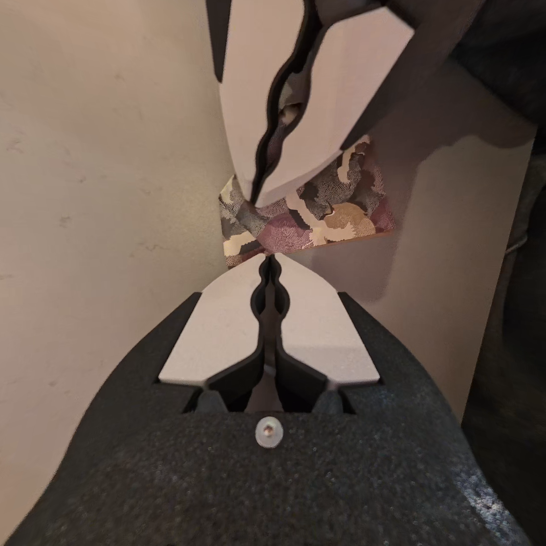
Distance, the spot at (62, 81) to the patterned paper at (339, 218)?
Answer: I'd say 199 mm.
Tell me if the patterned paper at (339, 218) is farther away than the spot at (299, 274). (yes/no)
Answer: yes
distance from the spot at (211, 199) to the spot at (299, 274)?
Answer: It's about 83 mm.
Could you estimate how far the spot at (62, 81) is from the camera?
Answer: Roughly 147 mm from the viewpoint.
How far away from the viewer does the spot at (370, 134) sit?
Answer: Roughly 161 mm.
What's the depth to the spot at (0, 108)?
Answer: Approximately 142 mm.
